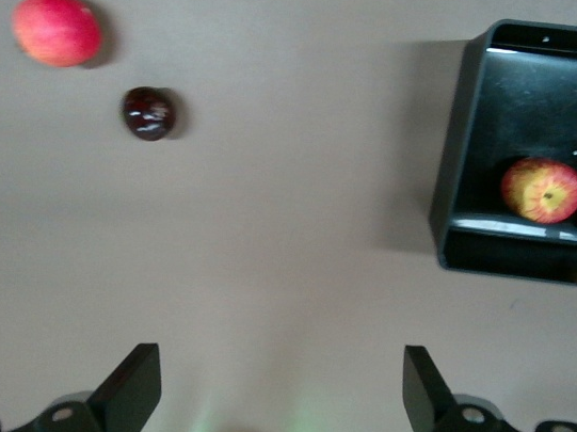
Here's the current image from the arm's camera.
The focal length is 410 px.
Prompt: Is the gripper's horizontal pixel coordinate smaller or larger than the apple's, when x is measured from the right edge of the camera image?
Options: smaller | larger
Response: larger

Prompt: Sweeping across the image from its left edge, which of the apple or the dark fruit at (148, 114) would the gripper draw level with first?
Options: the apple | the dark fruit
Response: the dark fruit

Prompt: Of the dark fruit at (148, 114) or the red fruit at (55, 28), which one would someone be wrong to call the one on the left in this photo?
Options: the dark fruit | the red fruit
Response: the dark fruit

